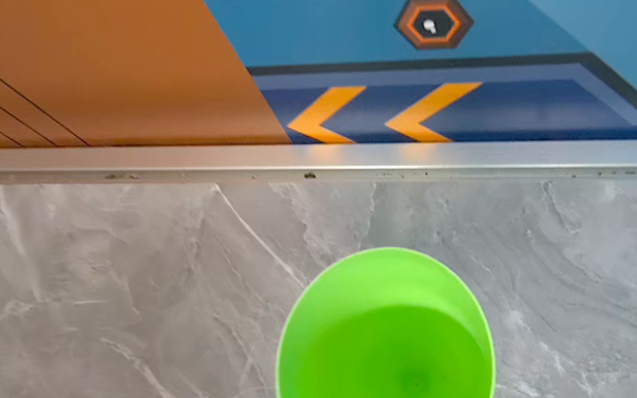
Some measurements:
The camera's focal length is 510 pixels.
Can you tell how far the spot at (x=476, y=7) is from the camera in cm? Just the number. Answer: 28.7
Say the depth of the spot at (x=422, y=139). Use cm. Just the number. Answer: 41.9
Is the camera more than 17 cm away from the spot at (x=257, y=101)? (yes/no) Answer: Yes.
